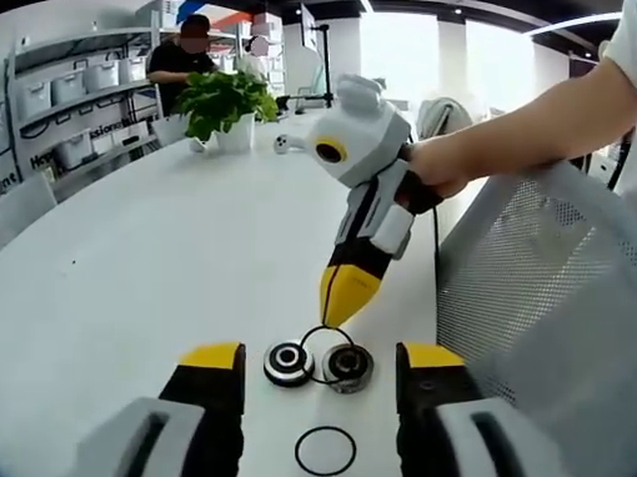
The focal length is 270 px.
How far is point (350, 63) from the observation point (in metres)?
4.617

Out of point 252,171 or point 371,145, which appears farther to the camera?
point 252,171

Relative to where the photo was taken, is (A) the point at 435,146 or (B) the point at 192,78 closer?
(A) the point at 435,146

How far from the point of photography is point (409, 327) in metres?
0.243

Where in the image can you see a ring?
(325, 450)

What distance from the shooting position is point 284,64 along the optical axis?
4.373 metres

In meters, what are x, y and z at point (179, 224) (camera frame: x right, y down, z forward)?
(-0.259, -0.024, 0.443)

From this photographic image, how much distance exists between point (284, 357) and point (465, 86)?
584.8 centimetres

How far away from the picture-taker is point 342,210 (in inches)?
17.76

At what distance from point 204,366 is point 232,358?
1.2 centimetres

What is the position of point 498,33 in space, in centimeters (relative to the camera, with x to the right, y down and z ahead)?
(370.8, -421.1, 320.0)

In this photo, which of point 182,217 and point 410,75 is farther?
point 410,75

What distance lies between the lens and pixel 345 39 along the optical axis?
4389 millimetres

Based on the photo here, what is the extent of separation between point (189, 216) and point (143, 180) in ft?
1.359

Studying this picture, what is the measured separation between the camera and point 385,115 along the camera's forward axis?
184mm

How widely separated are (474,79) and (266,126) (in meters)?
5.104

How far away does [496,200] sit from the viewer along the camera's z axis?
0.865 ft

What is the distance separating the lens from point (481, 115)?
4.226m
